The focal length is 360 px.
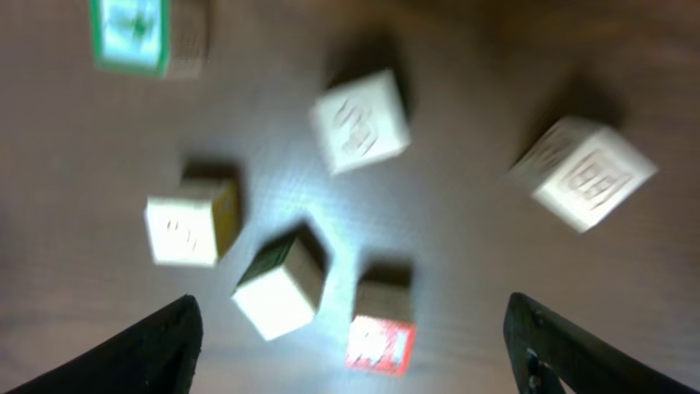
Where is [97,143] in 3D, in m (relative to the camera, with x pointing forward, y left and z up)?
(0.178, 0.126, 0.026)

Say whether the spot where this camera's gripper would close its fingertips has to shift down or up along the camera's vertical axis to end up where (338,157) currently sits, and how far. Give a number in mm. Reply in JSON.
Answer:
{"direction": "up", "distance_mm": 50}

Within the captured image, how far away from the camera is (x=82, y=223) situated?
0.638 feet

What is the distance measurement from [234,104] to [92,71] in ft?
0.23

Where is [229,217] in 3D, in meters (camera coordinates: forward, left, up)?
(0.175, 0.058, -0.011)

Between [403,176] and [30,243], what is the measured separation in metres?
0.21

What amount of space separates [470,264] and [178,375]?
5.69 inches

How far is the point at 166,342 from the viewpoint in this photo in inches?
3.08

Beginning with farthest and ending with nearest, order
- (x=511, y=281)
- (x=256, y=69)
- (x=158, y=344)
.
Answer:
(x=511, y=281), (x=256, y=69), (x=158, y=344)

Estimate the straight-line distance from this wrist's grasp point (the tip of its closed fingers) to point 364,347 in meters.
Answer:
0.09

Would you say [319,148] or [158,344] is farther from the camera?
[319,148]

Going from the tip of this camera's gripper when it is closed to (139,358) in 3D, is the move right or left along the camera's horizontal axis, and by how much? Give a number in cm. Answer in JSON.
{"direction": "left", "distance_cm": 4.0}

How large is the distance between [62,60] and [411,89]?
163 mm

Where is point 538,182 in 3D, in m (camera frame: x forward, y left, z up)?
(0.140, -0.076, 0.005)

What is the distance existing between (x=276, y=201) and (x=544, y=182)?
121 mm

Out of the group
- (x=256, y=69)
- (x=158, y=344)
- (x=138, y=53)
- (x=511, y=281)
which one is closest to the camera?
(x=158, y=344)

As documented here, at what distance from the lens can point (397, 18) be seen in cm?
14.8

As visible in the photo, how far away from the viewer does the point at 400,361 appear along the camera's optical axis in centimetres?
17.2

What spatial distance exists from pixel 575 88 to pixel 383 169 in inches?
3.54

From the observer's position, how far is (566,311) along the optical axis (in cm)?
18.9

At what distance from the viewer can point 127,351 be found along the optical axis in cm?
6.6

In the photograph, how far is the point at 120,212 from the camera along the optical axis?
0.623 ft

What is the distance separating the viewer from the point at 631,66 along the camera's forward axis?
147 mm

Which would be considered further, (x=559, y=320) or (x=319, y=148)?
(x=319, y=148)

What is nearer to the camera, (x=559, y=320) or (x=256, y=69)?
(x=559, y=320)

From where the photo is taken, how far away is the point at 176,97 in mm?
167

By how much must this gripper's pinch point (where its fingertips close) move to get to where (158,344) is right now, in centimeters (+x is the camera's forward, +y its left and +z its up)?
(-2.0, 4.0, 0.3)
